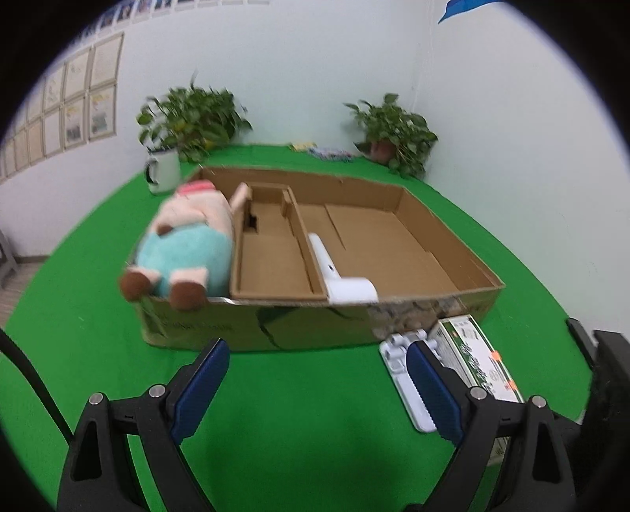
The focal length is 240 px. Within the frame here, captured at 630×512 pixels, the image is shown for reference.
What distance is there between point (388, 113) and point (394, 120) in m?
0.053

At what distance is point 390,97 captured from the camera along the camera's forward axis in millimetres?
953

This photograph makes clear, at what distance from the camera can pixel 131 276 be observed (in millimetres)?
133

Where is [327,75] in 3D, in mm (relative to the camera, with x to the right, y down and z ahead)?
(50, -951, 879)

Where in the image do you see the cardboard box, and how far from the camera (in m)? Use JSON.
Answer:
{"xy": [276, 327], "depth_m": 0.192}

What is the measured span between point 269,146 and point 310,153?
21.4 centimetres

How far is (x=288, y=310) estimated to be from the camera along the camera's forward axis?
7.11 inches

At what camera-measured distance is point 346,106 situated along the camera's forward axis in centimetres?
100.1

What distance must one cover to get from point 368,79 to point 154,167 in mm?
1078

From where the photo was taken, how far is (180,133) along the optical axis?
69.8 centimetres

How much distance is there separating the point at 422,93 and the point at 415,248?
1.055 meters

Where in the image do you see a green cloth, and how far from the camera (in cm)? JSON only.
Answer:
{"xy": [299, 425], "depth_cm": 16.9}

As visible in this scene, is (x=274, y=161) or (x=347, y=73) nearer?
(x=274, y=161)

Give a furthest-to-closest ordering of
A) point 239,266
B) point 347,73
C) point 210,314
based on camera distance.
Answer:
point 347,73 → point 239,266 → point 210,314

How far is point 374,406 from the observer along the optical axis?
0.191m

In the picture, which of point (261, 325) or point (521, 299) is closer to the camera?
point (261, 325)

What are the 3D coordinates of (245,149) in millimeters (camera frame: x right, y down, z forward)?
(-315, -539, 922)

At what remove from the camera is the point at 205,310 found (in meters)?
0.165

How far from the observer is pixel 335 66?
848 millimetres
